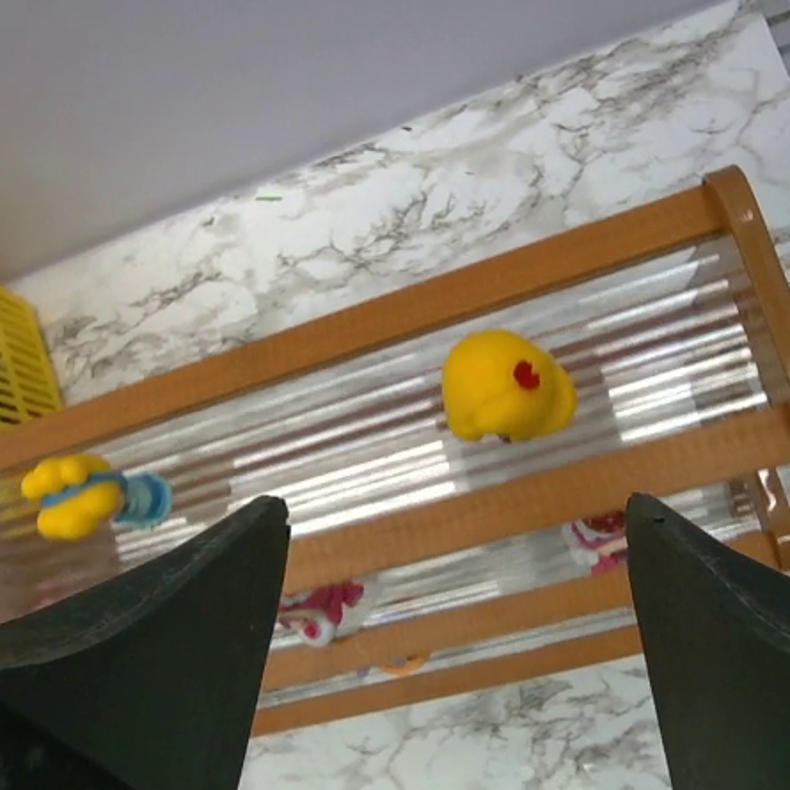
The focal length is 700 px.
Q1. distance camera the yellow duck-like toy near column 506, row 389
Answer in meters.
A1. Close to 0.204 meters.

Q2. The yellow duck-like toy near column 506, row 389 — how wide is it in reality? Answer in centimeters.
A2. Probably around 3.2 centimeters.

